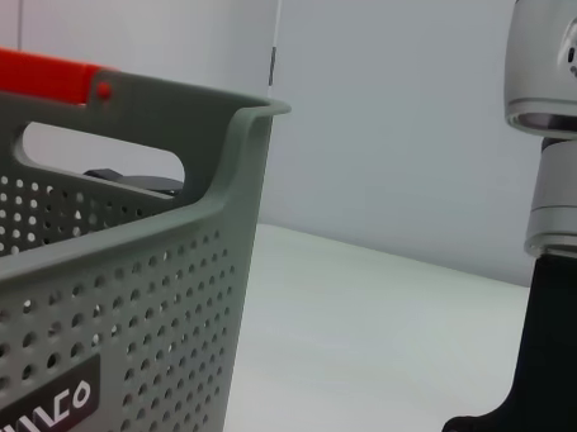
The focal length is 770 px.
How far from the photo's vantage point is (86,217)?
445 mm

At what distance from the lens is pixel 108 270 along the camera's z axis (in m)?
0.255

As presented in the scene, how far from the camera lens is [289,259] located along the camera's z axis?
0.807 meters

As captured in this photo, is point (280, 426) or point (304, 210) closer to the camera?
point (280, 426)

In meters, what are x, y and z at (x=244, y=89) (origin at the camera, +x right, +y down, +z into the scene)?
(-0.048, -0.139, 0.849)

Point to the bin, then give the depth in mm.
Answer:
(72, 342), 246 mm

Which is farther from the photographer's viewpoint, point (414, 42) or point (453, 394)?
point (414, 42)

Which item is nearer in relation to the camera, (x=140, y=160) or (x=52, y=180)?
(x=52, y=180)

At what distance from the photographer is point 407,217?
87.6cm

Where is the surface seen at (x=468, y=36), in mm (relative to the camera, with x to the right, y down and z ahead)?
(189, -189, 812)

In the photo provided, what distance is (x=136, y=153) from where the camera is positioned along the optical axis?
735 mm

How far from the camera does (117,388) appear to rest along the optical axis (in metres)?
0.276

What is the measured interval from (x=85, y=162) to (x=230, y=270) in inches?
13.93

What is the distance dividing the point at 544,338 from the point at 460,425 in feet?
0.151

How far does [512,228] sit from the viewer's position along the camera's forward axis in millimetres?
834

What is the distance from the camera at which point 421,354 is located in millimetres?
600

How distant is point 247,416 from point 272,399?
30 mm

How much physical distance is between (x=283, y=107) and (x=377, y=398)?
243 mm
